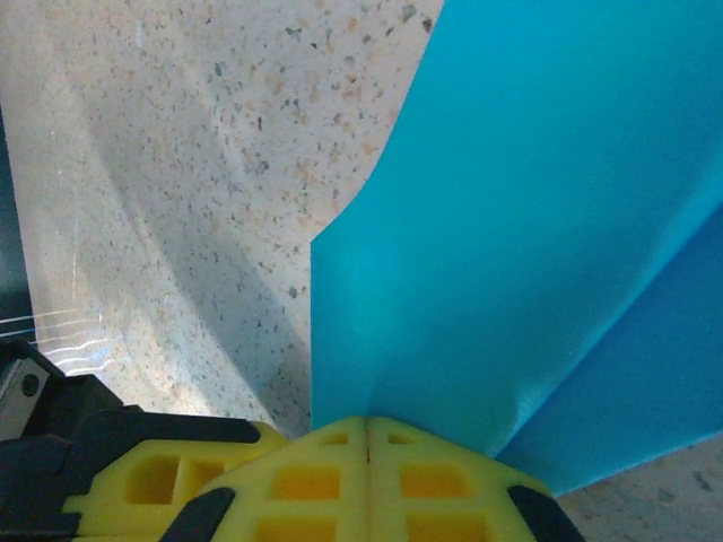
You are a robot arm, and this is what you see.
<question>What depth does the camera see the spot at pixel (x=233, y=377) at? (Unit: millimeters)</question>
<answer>158 mm</answer>
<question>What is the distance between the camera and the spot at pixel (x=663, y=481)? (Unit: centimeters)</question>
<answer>6.2 cm</answer>
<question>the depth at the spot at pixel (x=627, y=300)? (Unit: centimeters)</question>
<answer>6.0 cm</answer>
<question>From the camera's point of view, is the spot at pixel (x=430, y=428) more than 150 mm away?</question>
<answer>Nope</answer>
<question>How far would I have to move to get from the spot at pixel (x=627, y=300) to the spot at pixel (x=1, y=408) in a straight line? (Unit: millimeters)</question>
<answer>138 mm</answer>
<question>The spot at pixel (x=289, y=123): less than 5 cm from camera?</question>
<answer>Nope</answer>
